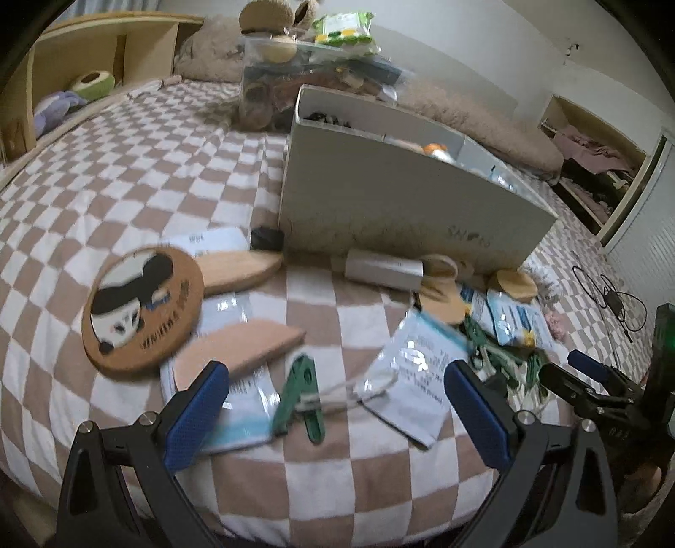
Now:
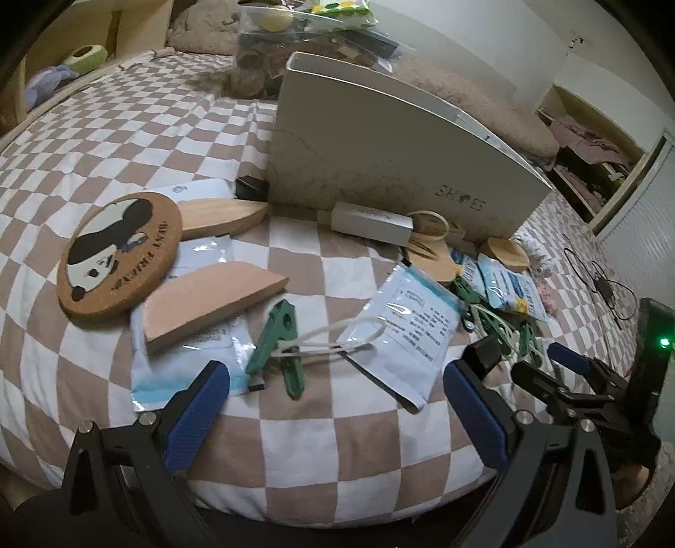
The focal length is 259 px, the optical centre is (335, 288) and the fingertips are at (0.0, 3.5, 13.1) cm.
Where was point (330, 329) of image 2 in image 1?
[347, 384]
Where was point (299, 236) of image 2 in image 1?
[315, 286]
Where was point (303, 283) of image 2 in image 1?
[320, 335]
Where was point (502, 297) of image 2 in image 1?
[510, 333]
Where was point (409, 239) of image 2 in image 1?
[420, 283]
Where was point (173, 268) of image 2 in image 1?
[198, 326]
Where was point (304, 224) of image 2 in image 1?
[319, 273]
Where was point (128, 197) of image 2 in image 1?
[146, 249]
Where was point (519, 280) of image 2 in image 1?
[527, 312]
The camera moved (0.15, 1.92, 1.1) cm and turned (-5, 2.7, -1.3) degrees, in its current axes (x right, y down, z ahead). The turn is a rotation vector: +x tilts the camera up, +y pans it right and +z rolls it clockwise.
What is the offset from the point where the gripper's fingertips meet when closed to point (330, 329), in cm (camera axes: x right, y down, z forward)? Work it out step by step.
In image 1: (347, 384)
Lens distortion: too large to triangulate
Estimated depth ≈ 14.8 cm
Right of the camera = (x - centre x) · depth / focal length = (330 - 335) · 14.8 / 259 = -0.3 cm
Down from the camera = (y - centre y) · depth / focal length = (329 - 288) · 14.8 / 259 = 2.3 cm
Offset = (right, down, depth) - fingertips = (-0.3, 2.3, 14.8) - (0.0, 3.5, 13.1) = (-0.3, -1.2, 1.7) cm
Is that point where the fingertips would close? no
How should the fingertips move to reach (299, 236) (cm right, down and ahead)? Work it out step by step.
In image 1: (315, 286)
Lens distortion: small
Corrected for the turn = (315, 286) rotated by (5, -2.7, 1.3) degrees = (303, 263)
Parallax in y = 263 - 236 = 27 px
Pixels from centre = 263 - 288 = -25 px
Depth = (focal length · move down - pixels from centre · move ahead) / parallax = (259 · 1.92 - (-25) · 1.1) / 27 = (497.28 - (-27.5)) / 27 = 524.78 / 27 = 19.4 cm
Right of the camera = (x - centre x) · depth / focal length = (299 - 335) · 19.4 / 259 = -2.7 cm
Down from the camera = (y - centre y) · depth / focal length = (236 - 288) · 19.4 / 259 = -3.9 cm
Offset = (right, down, depth) - fingertips = (-2.7, -3.9, 19.4) - (0.0, 3.5, 13.1) = (-2.7, -7.4, 6.3) cm
Is that point where the fingertips would close? no
